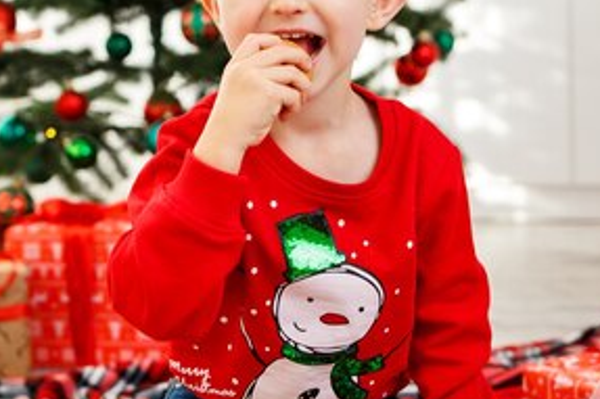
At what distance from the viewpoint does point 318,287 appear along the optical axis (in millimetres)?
1006

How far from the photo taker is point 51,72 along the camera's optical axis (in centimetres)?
204

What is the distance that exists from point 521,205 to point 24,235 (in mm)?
1769

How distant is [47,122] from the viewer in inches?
77.7

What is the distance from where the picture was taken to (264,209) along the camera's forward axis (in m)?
1.00

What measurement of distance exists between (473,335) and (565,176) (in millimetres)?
2280

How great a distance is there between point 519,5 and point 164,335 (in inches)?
96.6

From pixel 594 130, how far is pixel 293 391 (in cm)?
235

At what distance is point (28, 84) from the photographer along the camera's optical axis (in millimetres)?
2050

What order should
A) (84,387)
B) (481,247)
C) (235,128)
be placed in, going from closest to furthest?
1. (235,128)
2. (84,387)
3. (481,247)

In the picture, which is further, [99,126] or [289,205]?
[99,126]

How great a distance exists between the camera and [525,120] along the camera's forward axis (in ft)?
10.8

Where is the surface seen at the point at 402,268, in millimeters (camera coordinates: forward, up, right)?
(1038, -55, 82)

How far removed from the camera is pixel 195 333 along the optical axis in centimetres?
99

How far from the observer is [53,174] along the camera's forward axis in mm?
2005

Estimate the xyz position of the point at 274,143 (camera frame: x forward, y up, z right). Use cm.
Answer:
(103, 5, -2)

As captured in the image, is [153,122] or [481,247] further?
[481,247]

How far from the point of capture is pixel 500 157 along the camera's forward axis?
333cm

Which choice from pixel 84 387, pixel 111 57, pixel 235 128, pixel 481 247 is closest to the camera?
pixel 235 128

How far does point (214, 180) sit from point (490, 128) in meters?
2.50

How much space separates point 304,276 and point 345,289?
35 mm

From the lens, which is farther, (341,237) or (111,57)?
(111,57)

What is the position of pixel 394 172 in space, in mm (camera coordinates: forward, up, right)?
(1051, 22, 76)
